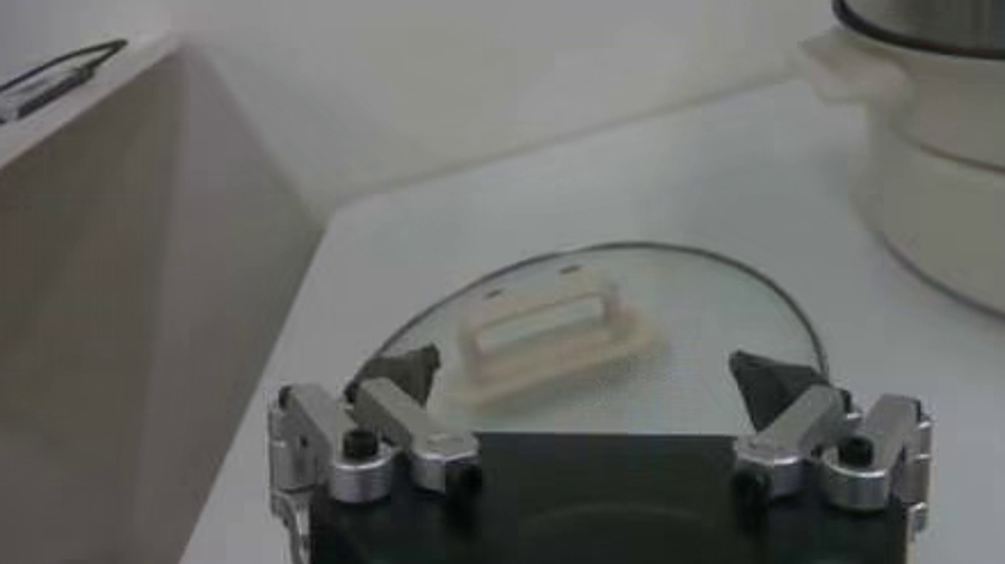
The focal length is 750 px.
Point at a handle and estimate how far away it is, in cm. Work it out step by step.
Location: (853, 74)
Edges: (834, 101), (869, 48)
Size in the image = sqrt((869 - 834)**2 + (101 - 48)**2) = 64 px
Actual size ~ 3.3 cm
Distance = focal length * actual size / size in the image = 750 * 3.3 / 64 = 38.7 cm
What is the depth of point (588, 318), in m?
0.400
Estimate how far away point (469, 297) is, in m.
0.518
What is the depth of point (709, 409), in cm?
38.0
